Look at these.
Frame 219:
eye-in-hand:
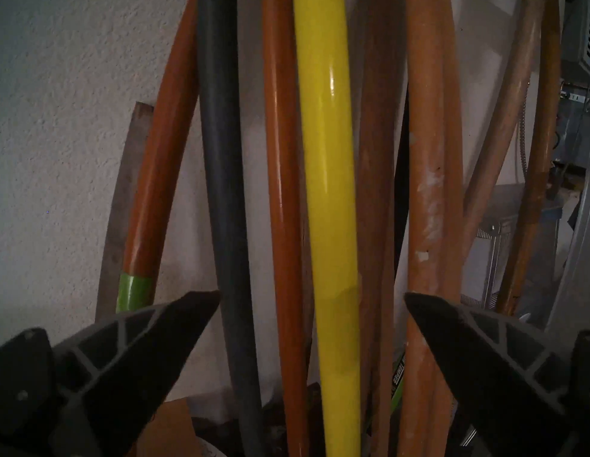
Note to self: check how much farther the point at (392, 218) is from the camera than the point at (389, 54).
0.043 m.
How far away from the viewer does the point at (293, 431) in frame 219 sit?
0.266 m.
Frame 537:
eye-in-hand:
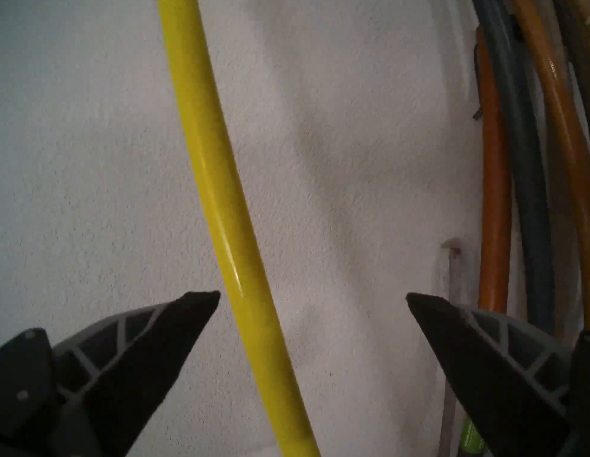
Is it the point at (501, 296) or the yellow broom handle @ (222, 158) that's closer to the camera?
The yellow broom handle @ (222, 158).
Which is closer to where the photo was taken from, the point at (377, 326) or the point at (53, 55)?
The point at (53, 55).
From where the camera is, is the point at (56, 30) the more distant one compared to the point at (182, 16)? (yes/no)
Yes.
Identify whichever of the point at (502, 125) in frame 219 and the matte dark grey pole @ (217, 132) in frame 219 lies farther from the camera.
The point at (502, 125) in frame 219.
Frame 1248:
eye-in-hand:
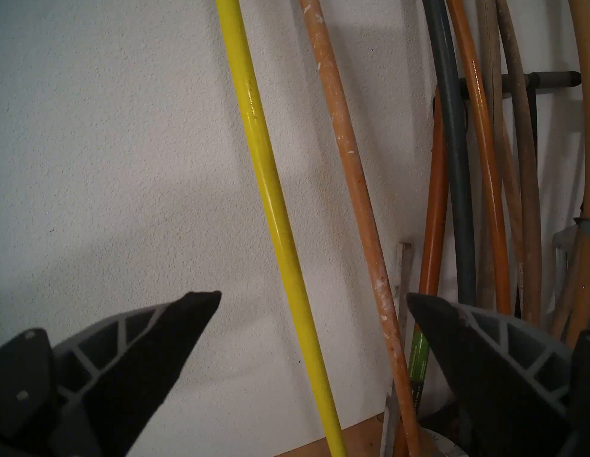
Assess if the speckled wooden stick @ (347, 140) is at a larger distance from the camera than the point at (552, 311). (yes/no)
No.
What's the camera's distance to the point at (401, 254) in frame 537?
0.333 m.
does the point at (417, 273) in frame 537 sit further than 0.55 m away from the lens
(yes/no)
No.
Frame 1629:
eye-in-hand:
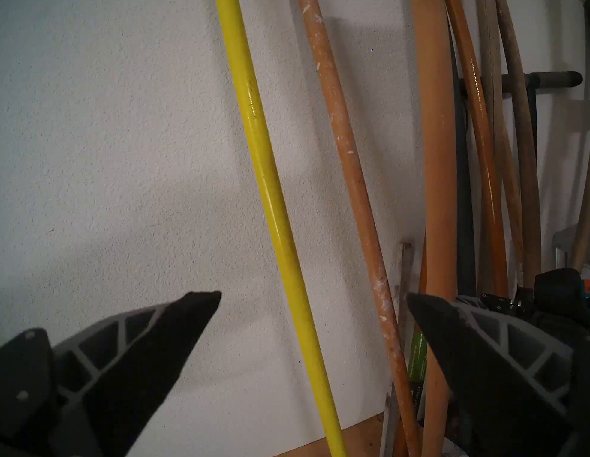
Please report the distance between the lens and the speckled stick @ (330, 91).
0.329 m.
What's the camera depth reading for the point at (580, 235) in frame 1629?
0.493 m.
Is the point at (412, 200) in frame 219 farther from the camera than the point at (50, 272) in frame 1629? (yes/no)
No.
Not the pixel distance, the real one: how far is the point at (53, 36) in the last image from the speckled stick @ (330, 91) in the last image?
0.344 m.
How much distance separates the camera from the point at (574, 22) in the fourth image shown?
0.493 m.
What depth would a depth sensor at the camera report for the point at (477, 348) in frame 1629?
0.073 m.
